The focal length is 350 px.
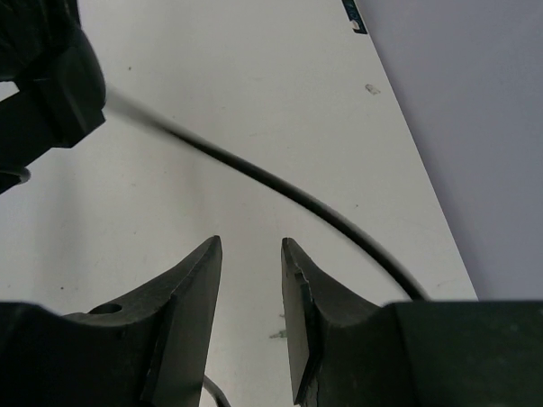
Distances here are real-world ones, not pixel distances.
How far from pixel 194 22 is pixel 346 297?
2.138 feet

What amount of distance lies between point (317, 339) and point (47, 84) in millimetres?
120

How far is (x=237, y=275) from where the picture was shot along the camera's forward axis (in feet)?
1.481

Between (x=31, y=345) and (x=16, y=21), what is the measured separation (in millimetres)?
182

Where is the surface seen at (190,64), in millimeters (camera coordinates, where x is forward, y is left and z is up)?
(576, 133, 228)

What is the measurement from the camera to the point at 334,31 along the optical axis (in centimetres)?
73.2

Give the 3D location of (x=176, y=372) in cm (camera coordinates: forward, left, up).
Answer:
(8.2, 2.2, -4.0)

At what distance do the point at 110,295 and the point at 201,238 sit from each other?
12.6 centimetres

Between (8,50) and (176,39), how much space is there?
1.535 feet

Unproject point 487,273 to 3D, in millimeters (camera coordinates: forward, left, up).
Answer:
(547, -336, -108)

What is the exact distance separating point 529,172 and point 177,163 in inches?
19.11

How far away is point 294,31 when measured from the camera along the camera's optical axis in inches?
27.27

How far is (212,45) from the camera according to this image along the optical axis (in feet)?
1.997

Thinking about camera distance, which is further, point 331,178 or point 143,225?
point 331,178

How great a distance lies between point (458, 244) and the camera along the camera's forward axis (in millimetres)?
594

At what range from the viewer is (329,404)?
7.0cm

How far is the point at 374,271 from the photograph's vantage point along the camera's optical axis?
20.33 inches

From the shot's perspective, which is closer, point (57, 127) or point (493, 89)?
point (57, 127)

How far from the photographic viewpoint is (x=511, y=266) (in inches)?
20.16

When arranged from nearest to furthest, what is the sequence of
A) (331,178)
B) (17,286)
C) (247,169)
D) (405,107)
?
(17,286) < (247,169) < (331,178) < (405,107)

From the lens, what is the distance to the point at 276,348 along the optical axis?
427 millimetres

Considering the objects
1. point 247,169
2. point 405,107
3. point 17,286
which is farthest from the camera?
point 405,107

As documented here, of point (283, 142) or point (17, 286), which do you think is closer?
point (17, 286)
